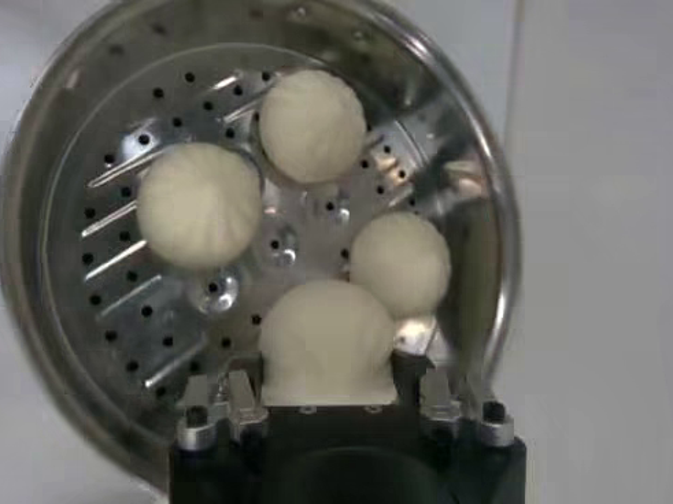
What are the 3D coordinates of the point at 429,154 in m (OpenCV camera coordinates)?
(0.068, -0.072, 0.339)

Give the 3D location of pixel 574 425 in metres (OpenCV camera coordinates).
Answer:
(0.256, 0.186, 0.495)

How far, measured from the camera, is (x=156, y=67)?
0.288 metres

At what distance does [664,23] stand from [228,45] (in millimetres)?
603

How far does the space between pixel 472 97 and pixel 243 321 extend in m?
0.211

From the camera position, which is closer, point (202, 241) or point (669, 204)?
point (202, 241)

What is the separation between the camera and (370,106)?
34.1 cm

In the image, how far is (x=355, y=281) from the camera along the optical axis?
1.049ft

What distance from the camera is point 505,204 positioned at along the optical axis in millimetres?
303

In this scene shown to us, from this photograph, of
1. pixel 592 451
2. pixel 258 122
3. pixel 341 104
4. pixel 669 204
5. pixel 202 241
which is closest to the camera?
pixel 202 241

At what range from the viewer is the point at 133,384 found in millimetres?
260

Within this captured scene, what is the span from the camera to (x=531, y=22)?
1.981 ft

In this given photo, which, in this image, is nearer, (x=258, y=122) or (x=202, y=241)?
(x=202, y=241)

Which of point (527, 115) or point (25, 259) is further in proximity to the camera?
point (527, 115)

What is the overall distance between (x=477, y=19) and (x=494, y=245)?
435 mm

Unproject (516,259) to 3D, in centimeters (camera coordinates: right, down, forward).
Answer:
(11.6, 0.5, 29.9)

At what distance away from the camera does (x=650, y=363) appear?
54.4cm

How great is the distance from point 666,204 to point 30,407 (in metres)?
0.721

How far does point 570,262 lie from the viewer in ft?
1.718

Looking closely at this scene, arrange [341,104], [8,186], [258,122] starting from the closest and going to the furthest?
[8,186], [341,104], [258,122]

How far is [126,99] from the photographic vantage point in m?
0.280

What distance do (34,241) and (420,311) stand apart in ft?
0.787

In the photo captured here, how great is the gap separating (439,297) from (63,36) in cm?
41.4
